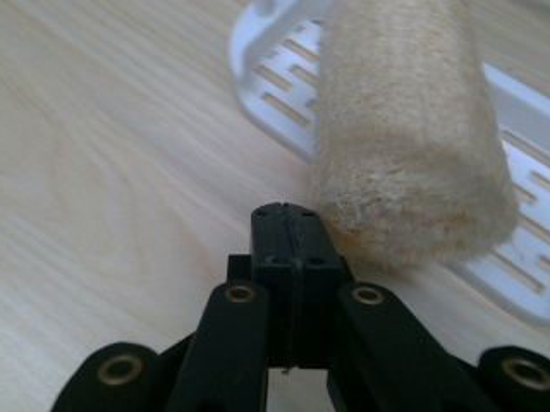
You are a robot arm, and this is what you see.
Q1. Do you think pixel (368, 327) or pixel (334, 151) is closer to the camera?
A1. It's pixel (368, 327).

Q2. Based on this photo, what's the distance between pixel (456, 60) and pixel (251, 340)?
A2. Straight line: 9.0 cm.

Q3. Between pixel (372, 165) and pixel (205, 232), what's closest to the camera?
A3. Pixel (372, 165) is closer.

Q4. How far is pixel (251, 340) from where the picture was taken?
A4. 5.8 cm or so.

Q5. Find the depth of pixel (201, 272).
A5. About 12.6 cm from the camera.

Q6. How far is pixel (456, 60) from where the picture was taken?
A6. 10.2 cm.

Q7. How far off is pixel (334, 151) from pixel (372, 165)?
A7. My estimate is 1.2 cm.

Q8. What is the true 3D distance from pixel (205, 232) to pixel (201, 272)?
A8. 1.4 cm or so.

